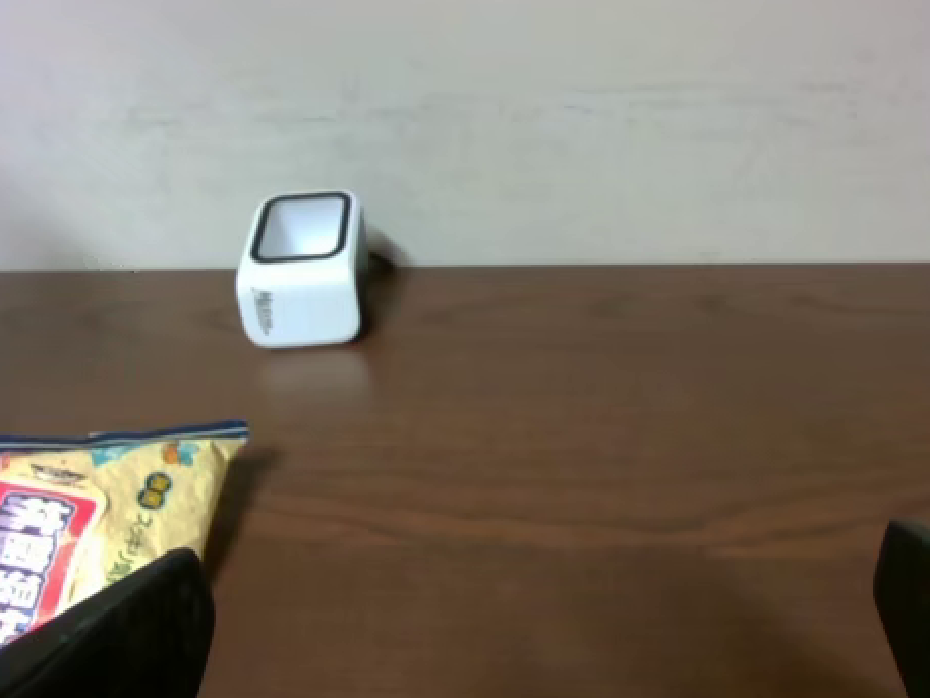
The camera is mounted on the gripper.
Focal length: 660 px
Tell me whether the snack bag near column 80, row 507 sits left of the fingers. Reply YES or NO.
=> YES
I need the approach-axis distance from the fingertips to the snack bag.
=> 16.9 centimeters
